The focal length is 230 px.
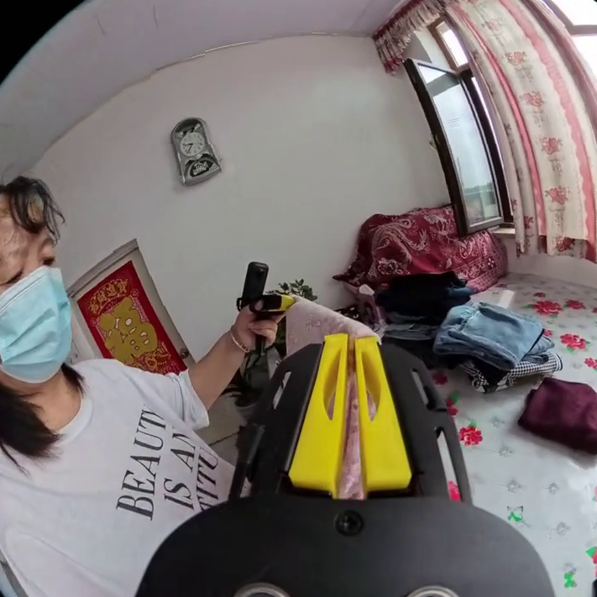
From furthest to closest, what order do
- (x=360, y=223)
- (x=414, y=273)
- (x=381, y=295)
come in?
(x=360, y=223)
(x=414, y=273)
(x=381, y=295)

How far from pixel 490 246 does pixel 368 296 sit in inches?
43.05

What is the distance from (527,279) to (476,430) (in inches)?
56.25

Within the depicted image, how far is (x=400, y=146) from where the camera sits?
1.65 meters

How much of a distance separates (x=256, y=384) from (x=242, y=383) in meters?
0.12

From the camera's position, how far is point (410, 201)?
5.853 feet

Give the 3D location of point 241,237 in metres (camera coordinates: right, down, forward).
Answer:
(-0.390, -0.417, 1.586)

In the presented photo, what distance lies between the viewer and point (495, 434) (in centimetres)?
48.1

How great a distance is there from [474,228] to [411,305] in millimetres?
1074

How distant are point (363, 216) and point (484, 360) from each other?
1.45m

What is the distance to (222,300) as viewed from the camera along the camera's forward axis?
1.64m

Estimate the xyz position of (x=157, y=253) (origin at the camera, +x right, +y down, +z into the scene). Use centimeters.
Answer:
(-94.9, -32.3, 146.4)

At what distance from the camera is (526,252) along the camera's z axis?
1136 millimetres

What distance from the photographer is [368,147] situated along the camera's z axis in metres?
1.61

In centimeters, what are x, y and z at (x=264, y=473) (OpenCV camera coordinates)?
(-1.2, 4.9, 5.6)

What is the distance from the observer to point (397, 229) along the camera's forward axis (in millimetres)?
1500

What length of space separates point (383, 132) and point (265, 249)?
132.6cm

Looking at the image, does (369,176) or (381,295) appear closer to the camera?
(381,295)

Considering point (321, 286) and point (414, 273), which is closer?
point (414, 273)

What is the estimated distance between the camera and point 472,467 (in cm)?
43.0

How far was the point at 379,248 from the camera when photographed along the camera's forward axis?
1.53 m

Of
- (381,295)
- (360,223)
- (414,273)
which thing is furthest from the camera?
(360,223)
